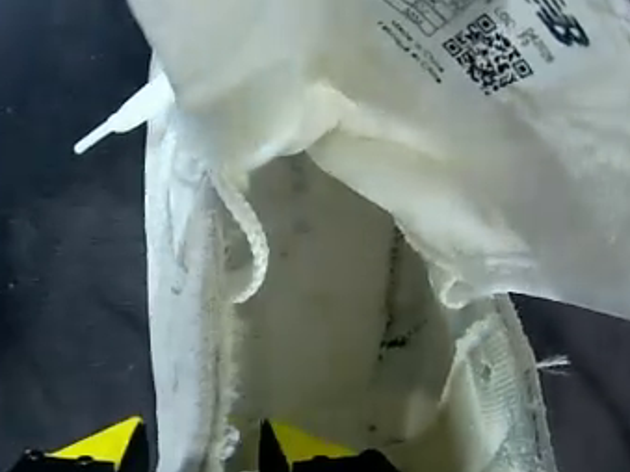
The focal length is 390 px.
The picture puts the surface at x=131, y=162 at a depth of 6.1 inches.
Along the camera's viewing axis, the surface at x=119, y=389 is 5.4 inches out.
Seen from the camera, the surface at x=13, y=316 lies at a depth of 5.2 inches.
